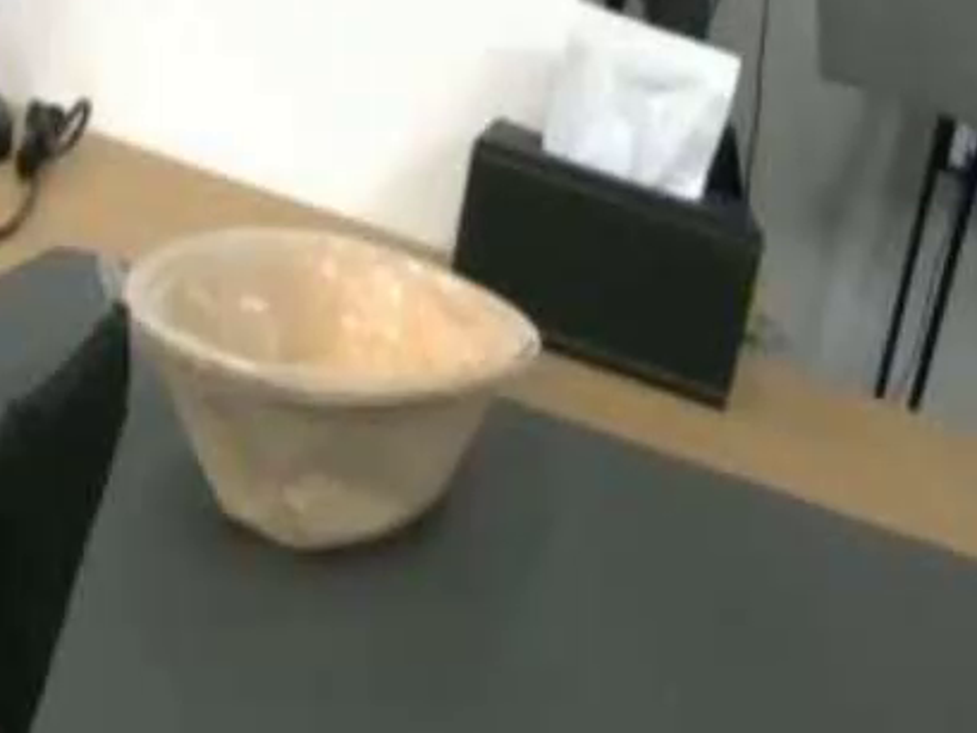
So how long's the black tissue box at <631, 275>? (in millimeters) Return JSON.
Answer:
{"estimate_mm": 196}
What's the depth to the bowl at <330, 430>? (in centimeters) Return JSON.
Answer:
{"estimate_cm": 42.6}
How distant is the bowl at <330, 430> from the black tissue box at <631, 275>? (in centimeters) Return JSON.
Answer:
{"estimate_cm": 38.5}
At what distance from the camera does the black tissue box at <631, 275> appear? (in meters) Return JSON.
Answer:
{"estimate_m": 0.773}
